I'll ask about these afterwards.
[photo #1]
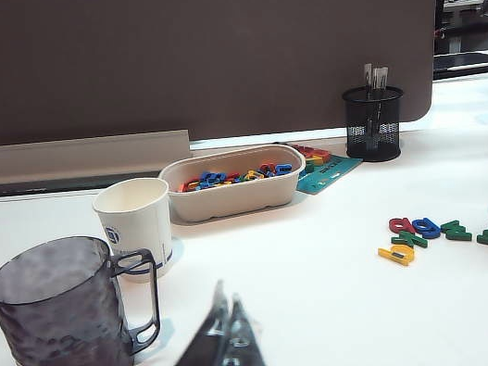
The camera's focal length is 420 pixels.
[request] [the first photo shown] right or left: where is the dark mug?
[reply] left
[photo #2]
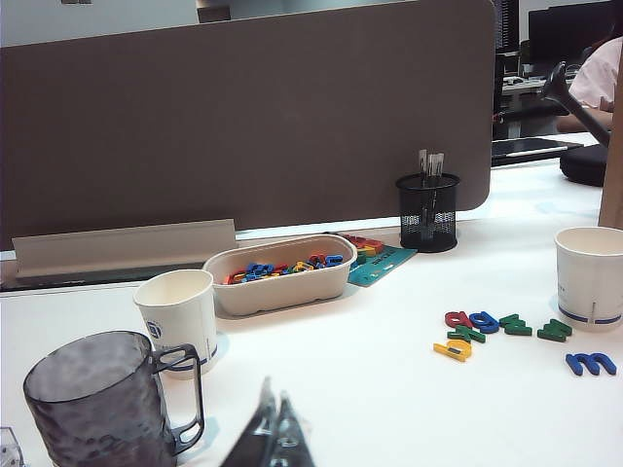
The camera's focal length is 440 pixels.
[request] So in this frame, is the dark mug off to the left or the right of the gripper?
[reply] left
